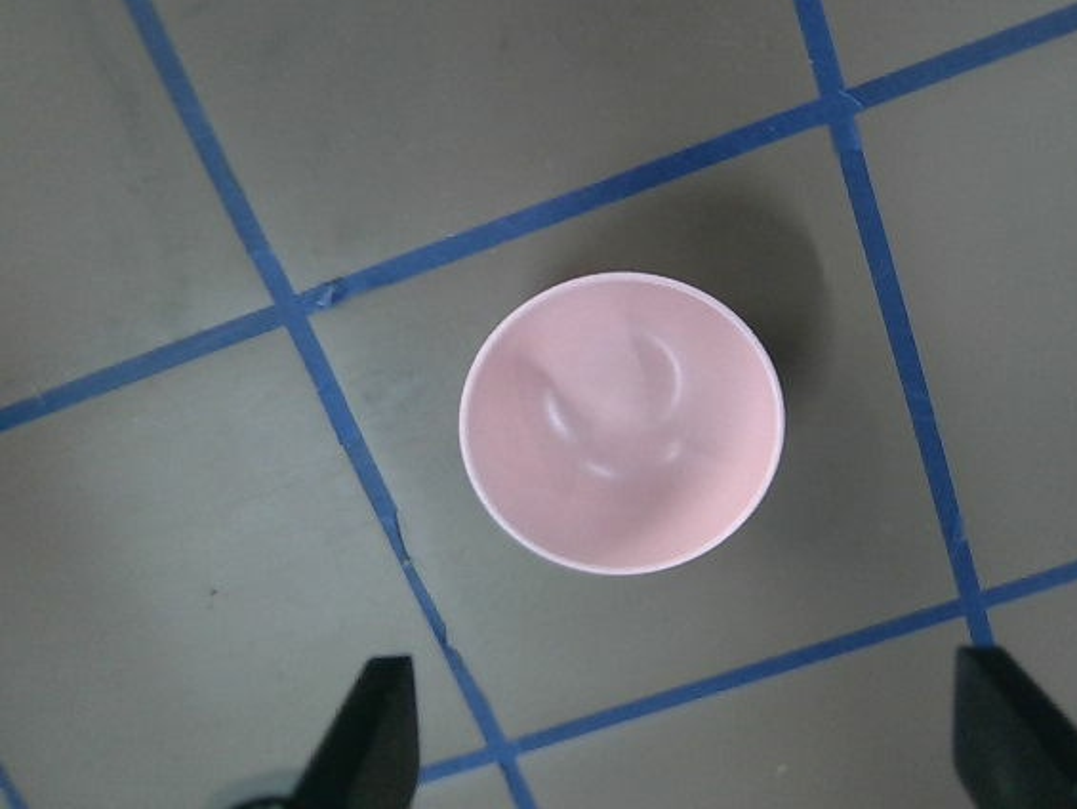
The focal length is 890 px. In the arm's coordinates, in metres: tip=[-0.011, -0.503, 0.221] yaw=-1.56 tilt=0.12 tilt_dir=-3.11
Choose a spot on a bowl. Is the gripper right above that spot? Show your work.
Bowl: pixel (620, 422)
Going straight down, the gripper lands at: (644, 376)
Error right in the picture ≈ -0.010 m
Error up in the picture ≈ -0.022 m
Picture right, in the arm's axes = (cos(yaw), sin(yaw)) = (cos(-1.56), sin(-1.56)) = (0.011, -1.000)
Picture up, in the arm's axes = (-sin(yaw), cos(yaw)) = (1.000, 0.011)
Move = error right · picture right + error up · picture up = -0.010 · (0.011, -1.000) + (-0.022) · (1.000, 0.011) = (-0.022, 0.010) m
Target = tip + move = (-0.011, -0.503) + (-0.022, 0.010) = (-0.033, -0.493) m
Length of the move = √((-0.022)² + 0.010²) = 0.024 m
Lined up (within 0.02 m)? 0.024 ≥ 0.02, so no
